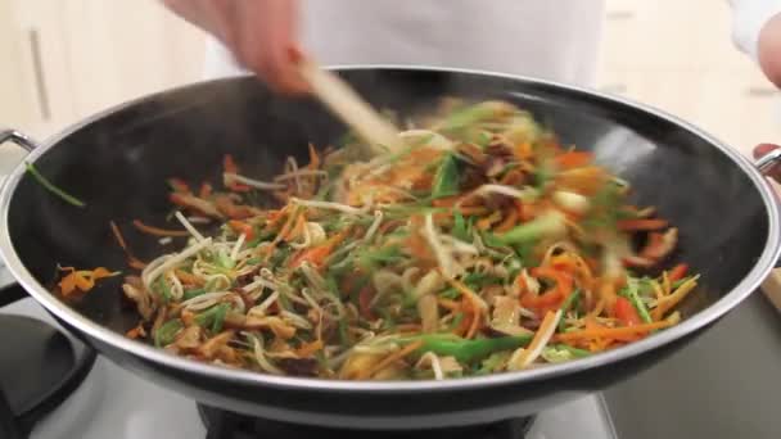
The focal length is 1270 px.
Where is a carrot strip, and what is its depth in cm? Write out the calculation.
Position in the image: (612, 331)
Endpoints: (554, 338), (671, 325)
Span in the image = sqrt((671 - 554)^2 + (338 - 325)^2) = 118 px
True span ≈ 5.1 cm
Distance from the camera = focal length * true span / span in the image = 1270 * 5.1 / 118 = 54.9 cm
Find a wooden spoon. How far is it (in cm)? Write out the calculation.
Position in the image: (351, 108)
Endpoints: (299, 62), (397, 150)
Span in the image = sqrt((397 - 299)^2 + (150 - 62)^2) = 132 px
True span ≈ 6.4 cm
Distance from the camera = focal length * true span / span in the image = 1270 * 6.4 / 132 = 61.6 cm
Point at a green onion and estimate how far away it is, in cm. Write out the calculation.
Position in the image: (53, 186)
Endpoints: (25, 164), (84, 206)
Span in the image = sqrt((84 - 25)^2 + (206 - 164)^2) = 72 px
True span ≈ 3.3 cm
Distance from the camera = focal length * true span / span in the image = 1270 * 3.3 / 72 = 58.2 cm
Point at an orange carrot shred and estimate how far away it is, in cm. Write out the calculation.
Position in the image: (158, 230)
Endpoints: (132, 223), (189, 235)
Span in the image = sqrt((189 - 132)^2 + (235 - 223)^2) = 58 px
True span ≈ 3.0 cm
Distance from the camera = focal length * true span / span in the image = 1270 * 3.0 / 58 = 65.7 cm
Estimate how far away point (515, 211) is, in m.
0.612
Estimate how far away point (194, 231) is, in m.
0.655
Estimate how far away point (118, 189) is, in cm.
63.8
